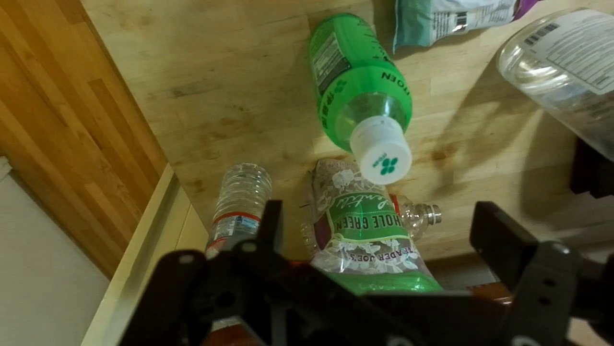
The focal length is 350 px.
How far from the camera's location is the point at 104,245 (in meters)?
1.748

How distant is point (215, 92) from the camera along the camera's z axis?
38.5cm

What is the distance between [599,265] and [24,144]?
5.827 feet

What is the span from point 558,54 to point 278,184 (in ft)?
1.062

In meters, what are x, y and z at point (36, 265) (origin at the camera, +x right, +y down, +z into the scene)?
(-1.149, 0.383, 1.484)

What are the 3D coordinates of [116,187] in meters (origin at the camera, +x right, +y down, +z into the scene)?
(-0.844, 0.058, 1.538)

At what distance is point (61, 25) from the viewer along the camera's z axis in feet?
3.744

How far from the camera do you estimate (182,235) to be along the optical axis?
0.877 m

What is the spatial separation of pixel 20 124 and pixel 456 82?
1583 mm

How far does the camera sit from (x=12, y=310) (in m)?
1.338

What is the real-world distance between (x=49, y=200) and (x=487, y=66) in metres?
1.809

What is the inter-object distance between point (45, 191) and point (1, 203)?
16.0 centimetres

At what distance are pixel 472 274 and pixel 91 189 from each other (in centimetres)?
154.6

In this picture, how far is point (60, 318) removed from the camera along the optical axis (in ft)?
5.036

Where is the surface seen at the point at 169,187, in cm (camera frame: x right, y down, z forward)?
(-40.0, 3.8, 100.1)

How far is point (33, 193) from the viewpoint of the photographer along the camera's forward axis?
1.541 m

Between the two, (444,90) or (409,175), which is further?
(409,175)

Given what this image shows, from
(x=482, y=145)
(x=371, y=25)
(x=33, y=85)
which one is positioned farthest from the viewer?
(x=33, y=85)

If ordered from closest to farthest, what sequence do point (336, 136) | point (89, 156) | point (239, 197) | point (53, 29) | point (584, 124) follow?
point (336, 136) → point (584, 124) → point (239, 197) → point (53, 29) → point (89, 156)

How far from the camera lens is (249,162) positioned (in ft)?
1.451

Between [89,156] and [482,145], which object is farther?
[89,156]

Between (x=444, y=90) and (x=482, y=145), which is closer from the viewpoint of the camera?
(x=444, y=90)

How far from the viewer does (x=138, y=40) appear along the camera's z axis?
349 millimetres
